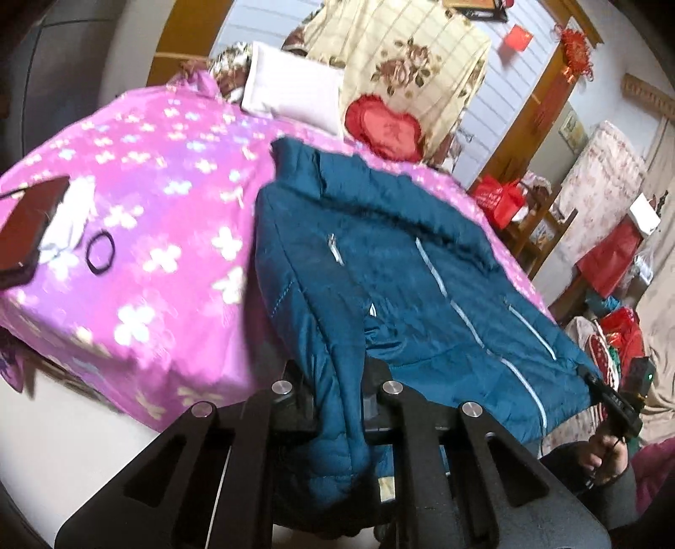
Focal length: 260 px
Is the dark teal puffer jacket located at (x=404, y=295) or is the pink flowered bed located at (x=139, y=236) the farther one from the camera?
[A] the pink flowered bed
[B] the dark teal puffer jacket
[B] the dark teal puffer jacket
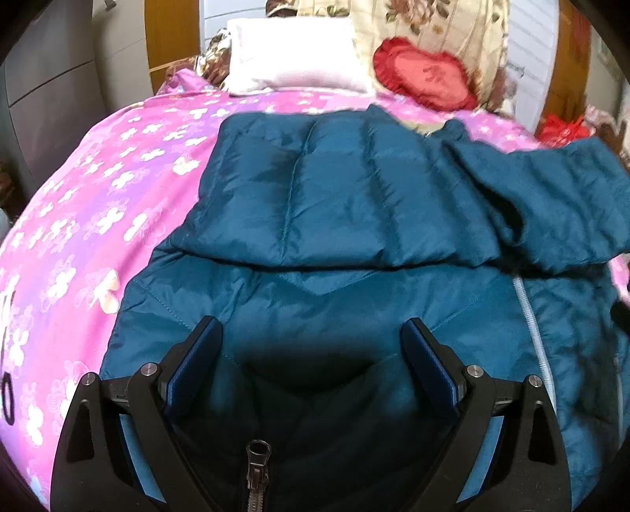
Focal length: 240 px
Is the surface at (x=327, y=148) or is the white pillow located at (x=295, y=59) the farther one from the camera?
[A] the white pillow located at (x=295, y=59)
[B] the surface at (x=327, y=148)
[A] the white pillow located at (x=295, y=59)
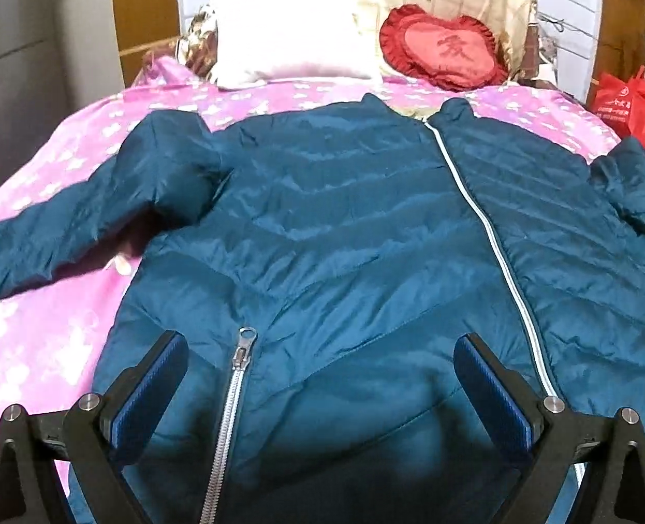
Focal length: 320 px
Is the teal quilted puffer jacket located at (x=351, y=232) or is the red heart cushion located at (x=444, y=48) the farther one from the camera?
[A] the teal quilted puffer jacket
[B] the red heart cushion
[B] the red heart cushion
